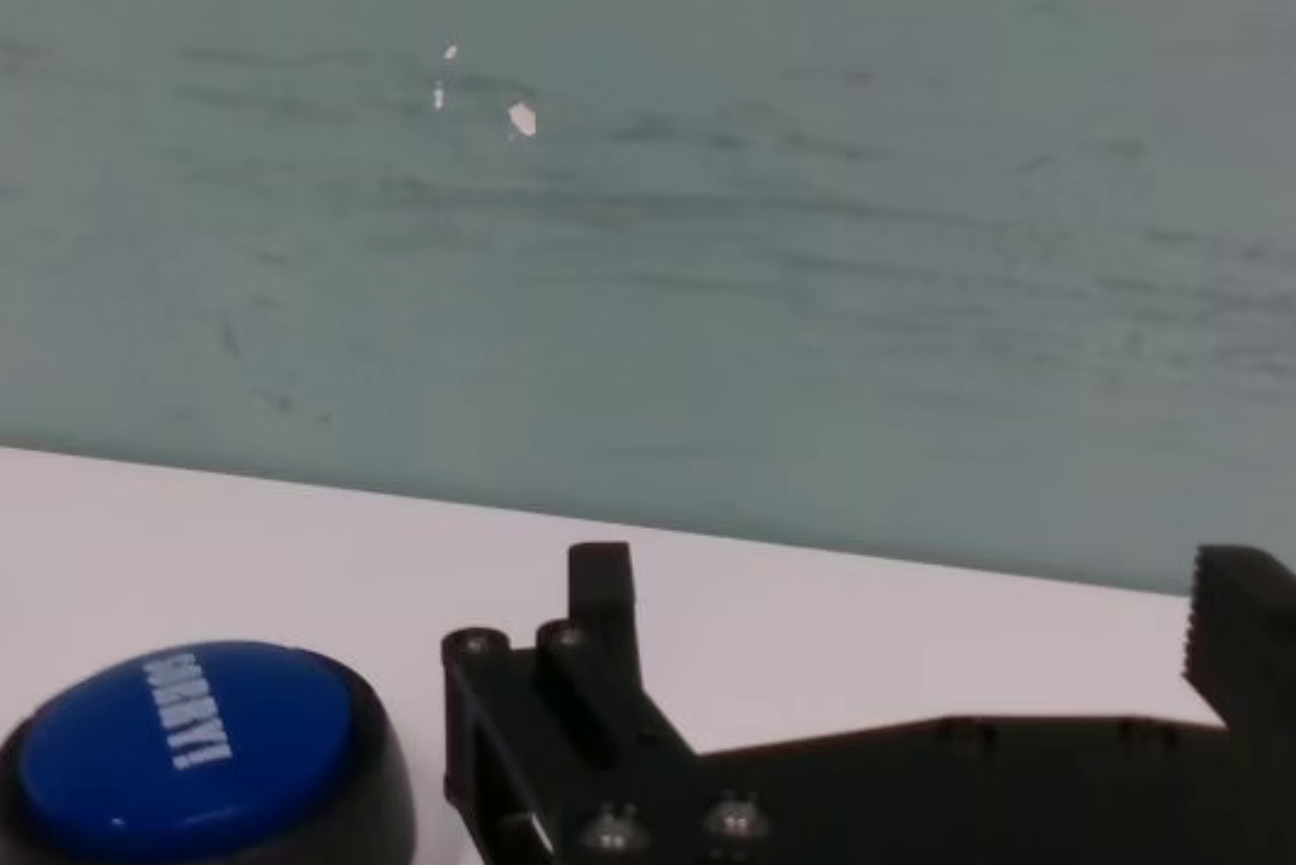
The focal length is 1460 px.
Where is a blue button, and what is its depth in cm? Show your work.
Pixel: (187, 754)
Edge pixels: (23, 786), (348, 721)
Apparent size = sqrt((348 - 23)^2 + (786 - 721)^2) = 331 px
True size ≈ 6.2 cm
Distance = focal length * true size / apparent size = 1460 * 6.2 / 331 = 27.3 cm
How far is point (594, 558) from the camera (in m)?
0.174
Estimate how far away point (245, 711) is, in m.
0.291
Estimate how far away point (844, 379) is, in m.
0.413
